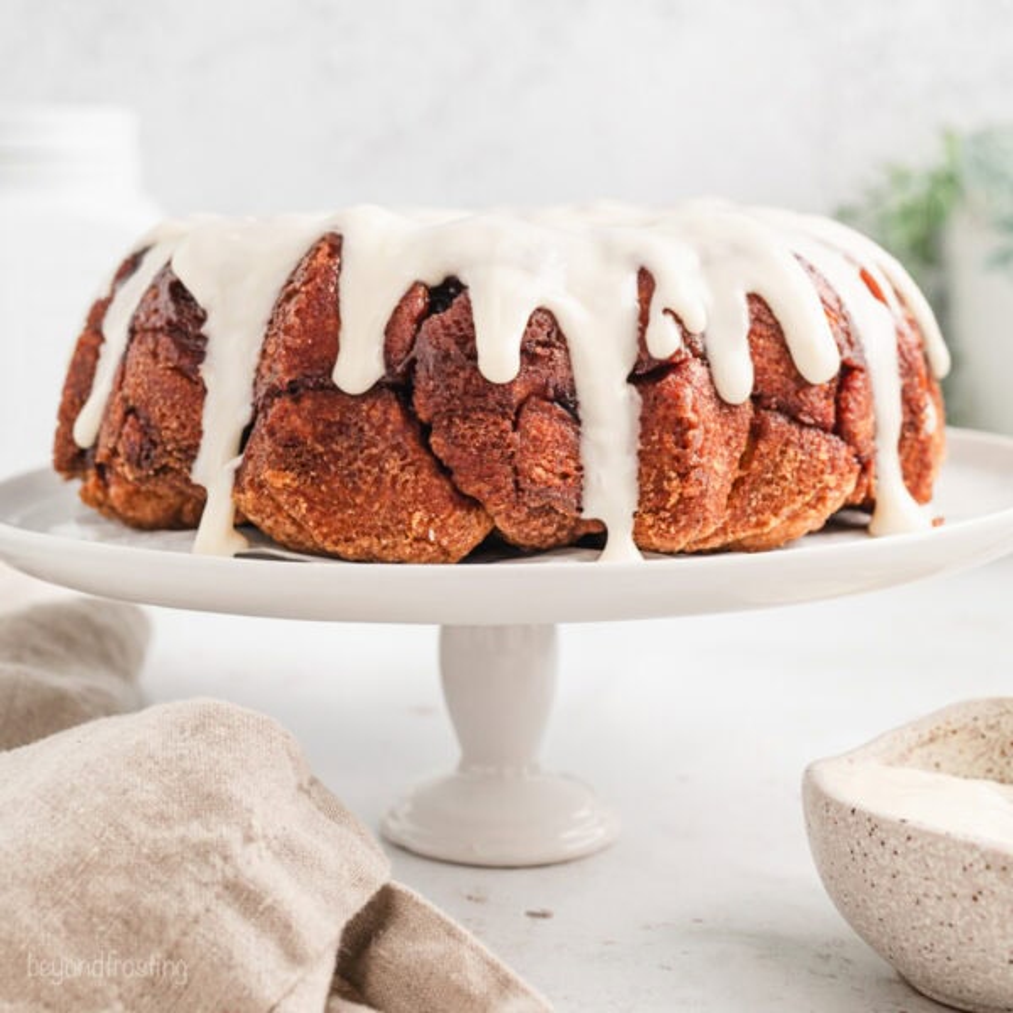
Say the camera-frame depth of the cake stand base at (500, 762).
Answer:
Maybe 81.2 centimeters.
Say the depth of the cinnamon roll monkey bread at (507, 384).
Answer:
Maybe 72.0 centimeters.
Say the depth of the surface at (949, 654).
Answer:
Maybe 100.0 centimeters.
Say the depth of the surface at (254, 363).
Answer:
Maybe 74.7 centimeters.
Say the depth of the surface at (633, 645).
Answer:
Maybe 101.5 centimeters.
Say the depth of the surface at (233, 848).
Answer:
Maybe 63.3 centimeters.
